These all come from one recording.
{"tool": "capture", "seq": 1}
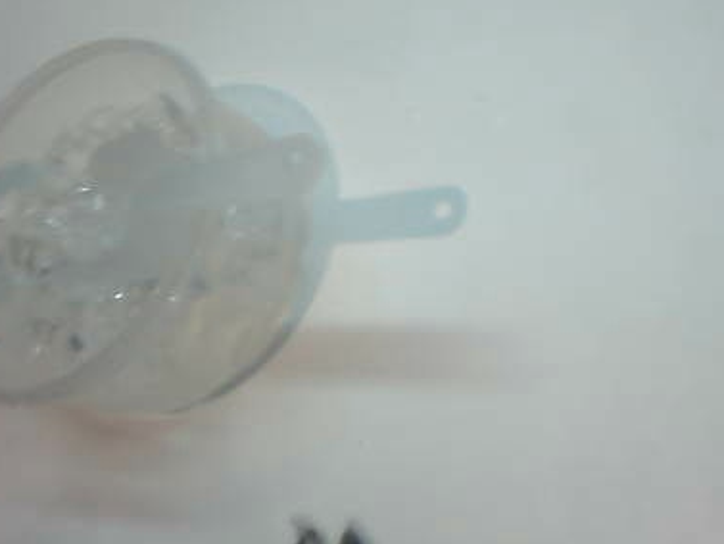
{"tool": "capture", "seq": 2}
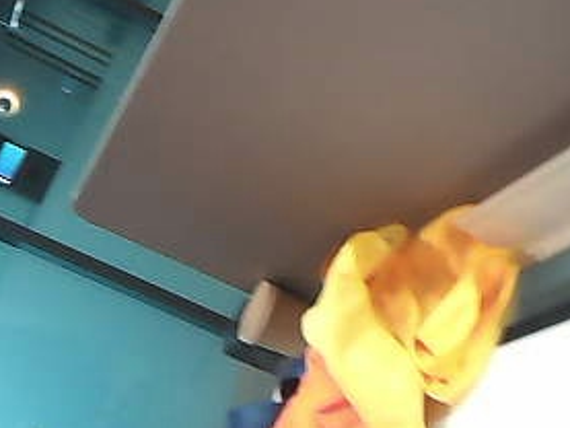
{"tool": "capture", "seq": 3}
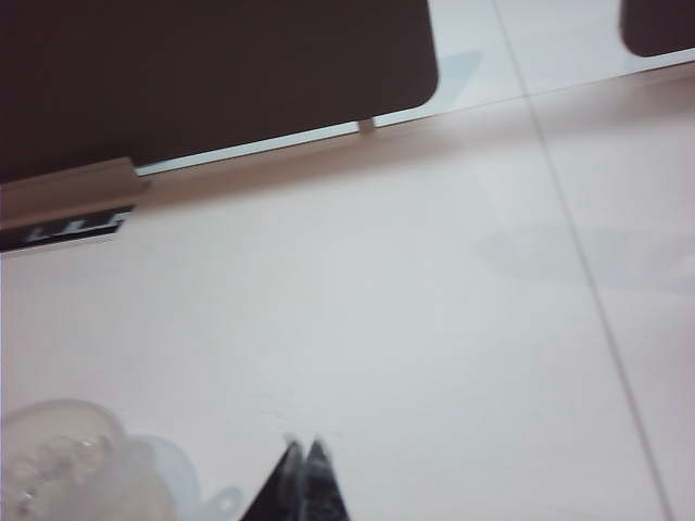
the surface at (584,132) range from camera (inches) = 20.4
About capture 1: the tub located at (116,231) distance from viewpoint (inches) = 14.0
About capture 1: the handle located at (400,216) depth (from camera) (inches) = 14.4
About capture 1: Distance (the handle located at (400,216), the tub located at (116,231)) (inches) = 4.5
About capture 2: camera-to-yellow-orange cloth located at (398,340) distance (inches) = 30.8
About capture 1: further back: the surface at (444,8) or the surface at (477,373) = surface at (444,8)
